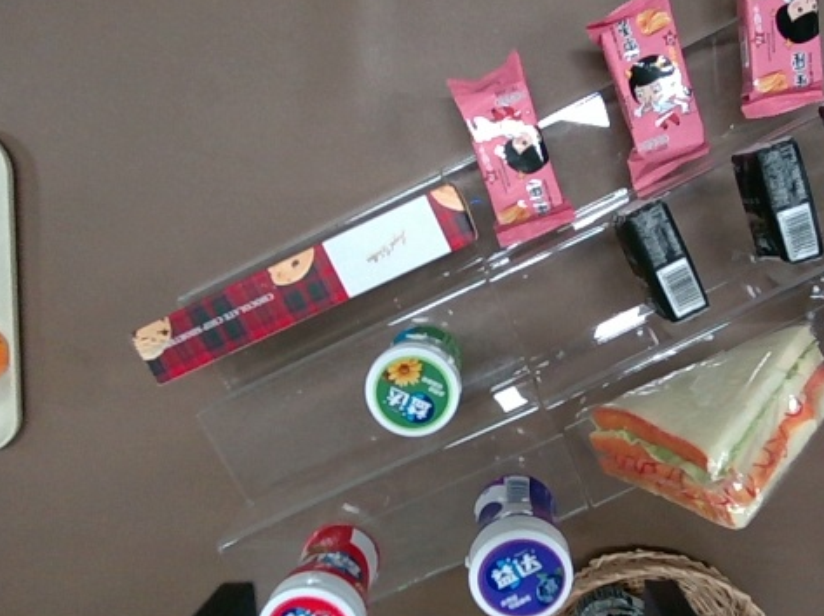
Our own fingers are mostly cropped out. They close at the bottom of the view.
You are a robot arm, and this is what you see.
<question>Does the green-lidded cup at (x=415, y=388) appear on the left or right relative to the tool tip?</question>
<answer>From what I can see, left.</answer>
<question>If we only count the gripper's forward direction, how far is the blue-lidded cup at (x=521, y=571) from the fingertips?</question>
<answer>Around 18.3 centimetres to go.</answer>
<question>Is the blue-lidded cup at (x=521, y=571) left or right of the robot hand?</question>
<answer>Easy: right.</answer>
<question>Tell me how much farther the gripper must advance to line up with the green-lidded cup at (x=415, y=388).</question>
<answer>Roughly 23.7 centimetres ahead of the tips.</answer>
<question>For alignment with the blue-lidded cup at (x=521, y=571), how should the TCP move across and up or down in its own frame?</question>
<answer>You'd move 2.1 centimetres to the right and 8.2 centimetres down.</answer>
